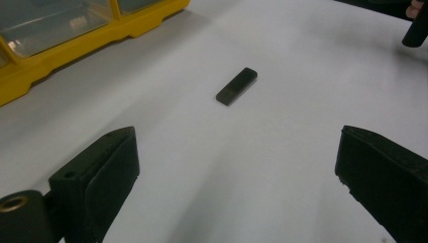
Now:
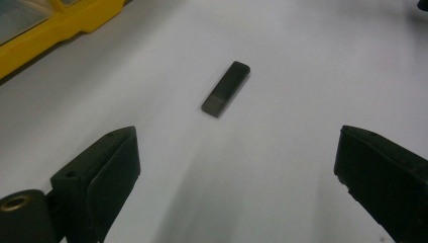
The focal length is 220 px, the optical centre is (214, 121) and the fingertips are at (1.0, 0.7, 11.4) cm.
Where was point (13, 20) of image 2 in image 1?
[87, 21]
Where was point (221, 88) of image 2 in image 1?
[233, 84]
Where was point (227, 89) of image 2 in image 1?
[237, 86]
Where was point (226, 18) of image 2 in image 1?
[242, 37]
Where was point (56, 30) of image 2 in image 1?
[112, 32]
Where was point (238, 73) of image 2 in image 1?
[247, 76]
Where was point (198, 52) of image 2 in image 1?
[217, 59]
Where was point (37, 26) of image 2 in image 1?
[101, 28]
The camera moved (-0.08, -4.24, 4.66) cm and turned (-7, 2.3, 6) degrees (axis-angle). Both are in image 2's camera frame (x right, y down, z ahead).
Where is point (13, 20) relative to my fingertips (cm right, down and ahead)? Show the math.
In image 1: (87, 21)
Lens distortion: small
With the camera's turn undone = (87, 21) rotated by (7, -2.3, -6) degrees = (54, -1)
Parallax in x = 54 − 13 = 41 px
Pixels from centre = 54 − 214 = -160 px
Depth = (focal length × move right − pixels from centre × move ahead) ÷ parallax = (220 × (-0.08) − (-160) × 4.66) ÷ 41 = (-17.6 − (-745.6)) ÷ 41 = 728 ÷ 41 = 17.8 cm
Right of the camera = (x − centre x) × depth ÷ focal length = (13 − 214) × 17.8 ÷ 220 = -16.3 cm
Down from the camera = (y − centre y) × depth ÷ focal length = (20 − 121) × 17.8 ÷ 220 = -8.2 cm
From the fingertips = (right, down, depth) − fingertips = (-16.3, -8.2, 17.8) − (1.0, 0.7, 11.4) = (-17.3, -8.9, 6.4) cm
Would closing now pinch that exact spot? no
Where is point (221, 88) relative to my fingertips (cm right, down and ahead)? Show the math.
In image 1: (233, 84)
Lens distortion: small
With the camera's turn undone = (233, 84) rotated by (7, -2.3, -6) degrees = (219, 54)
Parallax in y = 54 − 88 = -34 px
Pixels from centre = 54 − 121 = -67 px
Depth = (focal length × move down − pixels from centre × move ahead) ÷ parallax = (220 × (-4.24) − (-67) × 4.66) ÷ (-34) = (-932.8 − (-312.22)) ÷ (-34) = -620.58 ÷ (-34) = 18.3 cm
Right of the camera = (x − centre x) × depth ÷ focal length = (221 − 214) × 18.3 ÷ 220 = 0.6 cm
Down from the camera = (y − centre y) × depth ÷ focal length = (88 − 121) × 18.3 ÷ 220 = -2.7 cm
From the fingertips = (right, down, depth) − fingertips = (0.6, -2.7, 18.3) − (1.0, 0.7, 11.4) = (-0.4, -3.4, 6.9) cm
Would closing now pinch that exact spot? no
